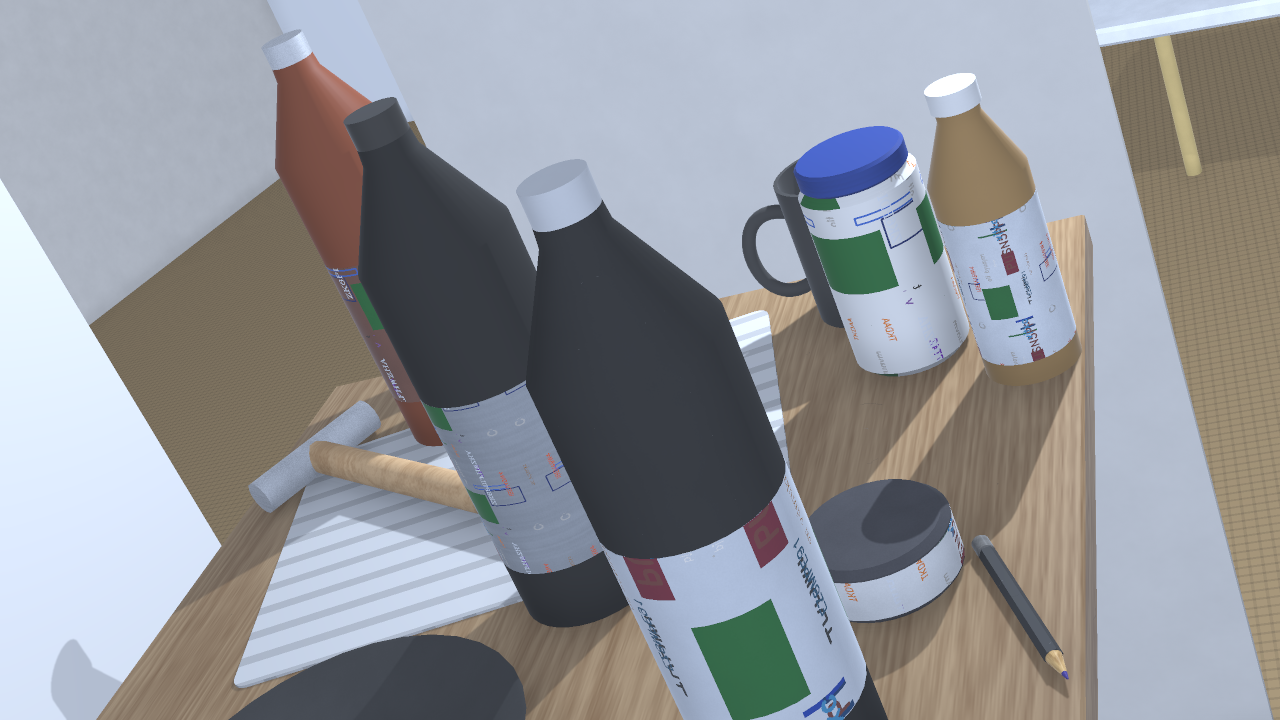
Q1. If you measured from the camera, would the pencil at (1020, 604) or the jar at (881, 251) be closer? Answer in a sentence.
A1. That would be the pencil.

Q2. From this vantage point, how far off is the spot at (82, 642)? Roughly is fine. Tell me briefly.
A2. Estimated at 132 centimeters.

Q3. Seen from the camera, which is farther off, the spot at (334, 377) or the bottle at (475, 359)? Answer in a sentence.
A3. The spot at (334, 377) lies farther out.

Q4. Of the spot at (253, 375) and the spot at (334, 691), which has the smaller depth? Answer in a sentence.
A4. The spot at (334, 691) is in front.

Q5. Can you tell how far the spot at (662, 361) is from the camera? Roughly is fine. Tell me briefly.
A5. Roughly 62 centimeters from the viewpoint.

